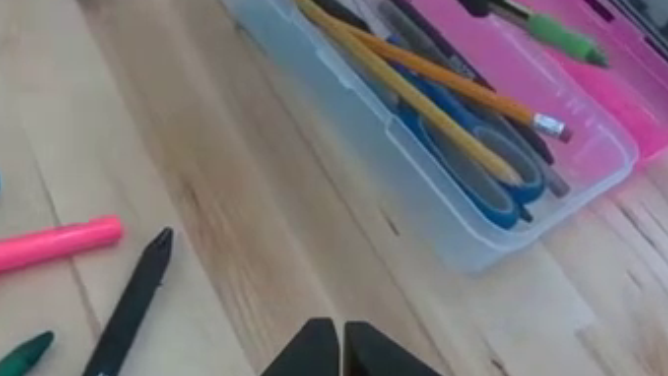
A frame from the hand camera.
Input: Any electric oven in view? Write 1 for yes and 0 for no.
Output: 0
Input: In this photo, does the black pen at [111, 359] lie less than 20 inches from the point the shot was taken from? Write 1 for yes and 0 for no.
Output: 1
